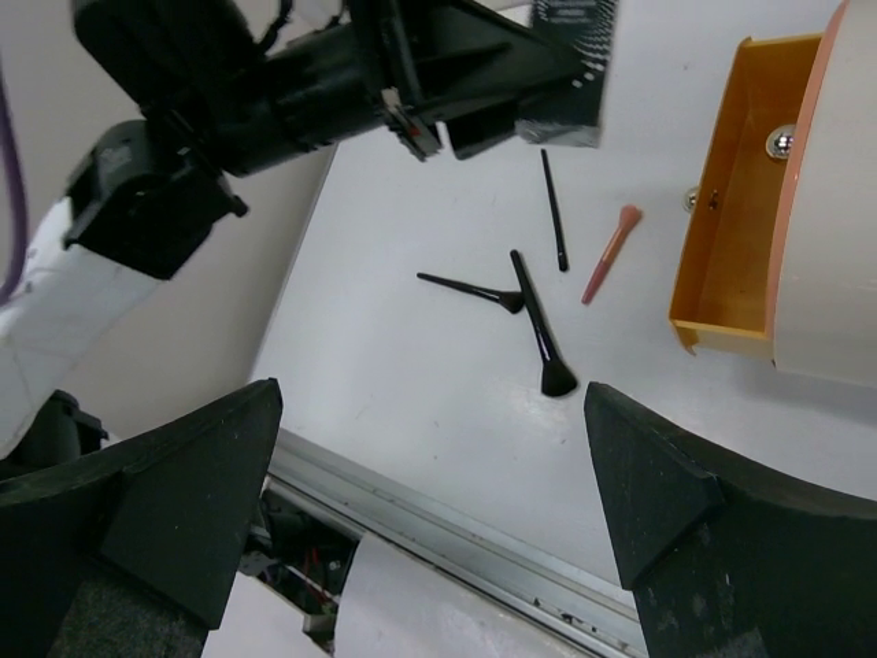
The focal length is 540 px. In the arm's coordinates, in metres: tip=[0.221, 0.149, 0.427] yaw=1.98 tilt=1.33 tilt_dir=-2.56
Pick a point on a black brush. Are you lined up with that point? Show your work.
Black brush: at (558, 380)
Going straight down, the gripper lands at: (719, 502)
Error right in the picture ≈ -0.133 m
Error up in the picture ≈ 0.128 m
Picture right, in the arm's axes = (cos(yaw), sin(yaw)) = (cos(1.98), sin(1.98)) = (-0.398, 0.917)
Picture up, in the arm's axes = (-sin(yaw), cos(yaw)) = (-0.917, -0.398)
Move = error right × picture right + error up × picture up = -0.133 × (-0.398, 0.917) + 0.128 × (-0.917, -0.398) = (-0.064, -0.173) m
New position = tip + move = (0.221, 0.149) + (-0.064, -0.173) = (0.157, -0.024) m
Length of the move = √((-0.064)² + (-0.173)²) = 0.184 m
Lined up (within 0.02 m)? 0.184 ≥ 0.02, so no
